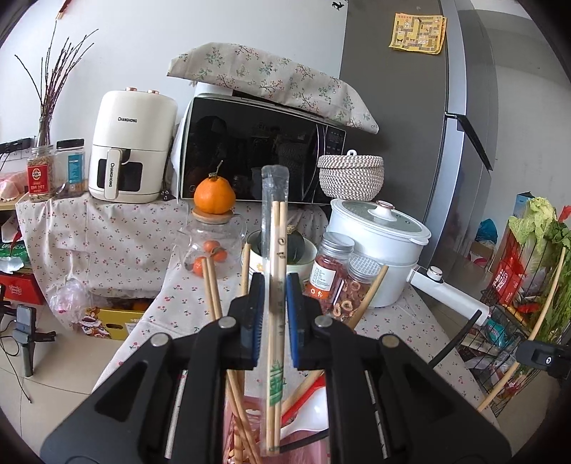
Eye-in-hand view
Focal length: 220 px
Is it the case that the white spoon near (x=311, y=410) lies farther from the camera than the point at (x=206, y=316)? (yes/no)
No.

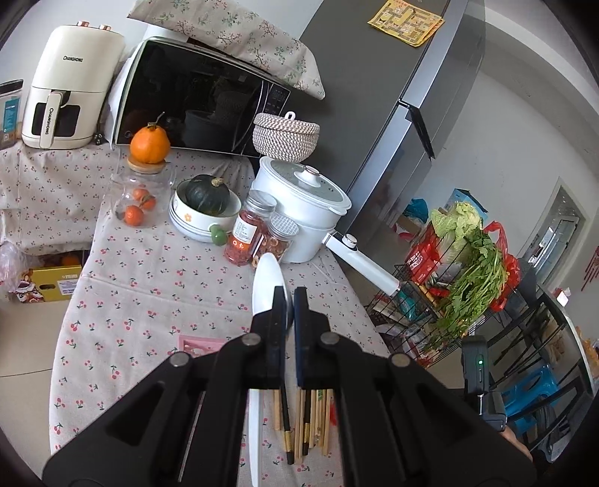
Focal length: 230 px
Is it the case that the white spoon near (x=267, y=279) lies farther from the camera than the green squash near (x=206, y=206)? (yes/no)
No.

